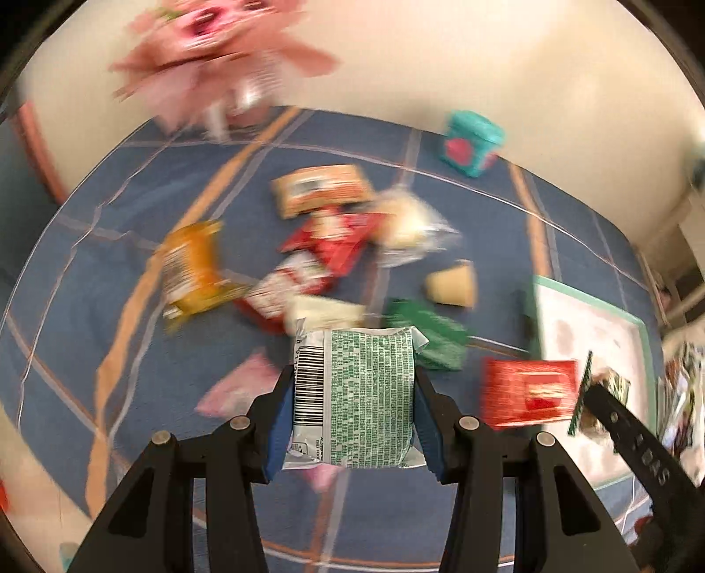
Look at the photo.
what is distance of the spot at pixel (405, 381) to the camera
Round it.

10cm

Quick check: how far is the green packet located at (434, 335) from the teal box located at (472, 143)? Round it.

29cm

Range to the green packet located at (434, 335)? Round it.

19cm

What's the depth of the spot at pixel (397, 392) in this frame? Round it.

10cm

What's the camera depth reading for the long red packet located at (527, 392)? Round it.

17cm

